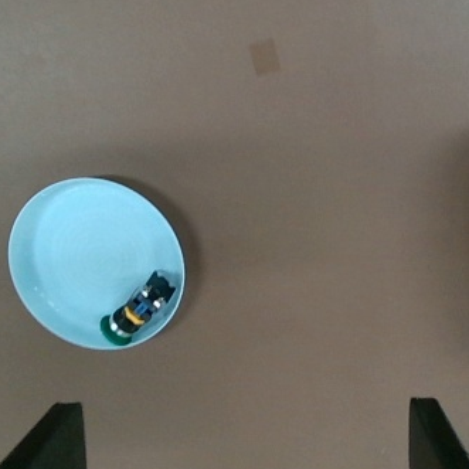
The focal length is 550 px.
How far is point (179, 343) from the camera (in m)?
0.587
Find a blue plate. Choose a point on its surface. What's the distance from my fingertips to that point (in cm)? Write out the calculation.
Where the fingertips would meet: at (250, 409), depth: about 16.4 cm
Blue plate: at (89, 238), depth: about 56.5 cm
Forward = object depth - fingertip depth = 56.5 - 16.4 = 40.1 cm
Right of the fingertips: about -19.1 cm
Down from the fingertips: about -2.4 cm
Total distance = sqrt(forward^2 + right^2 + down^2) = sqrt(40.1^2 + (-19.1)^2 + (-2.4)^2) = 44.5 cm
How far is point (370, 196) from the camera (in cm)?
52.9
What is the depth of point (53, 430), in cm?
13.2
